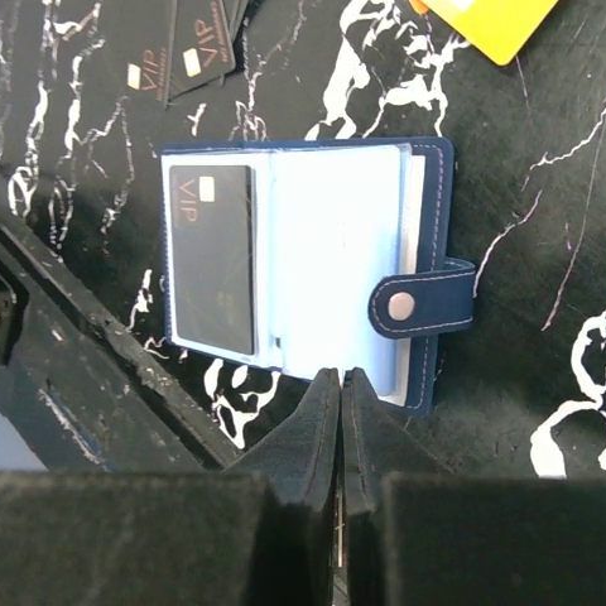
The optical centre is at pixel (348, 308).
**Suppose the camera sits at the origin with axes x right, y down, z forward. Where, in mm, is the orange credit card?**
(49, -86, 171)

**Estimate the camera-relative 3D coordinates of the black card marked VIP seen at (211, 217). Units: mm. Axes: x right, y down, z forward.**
(-63, -42, 251)

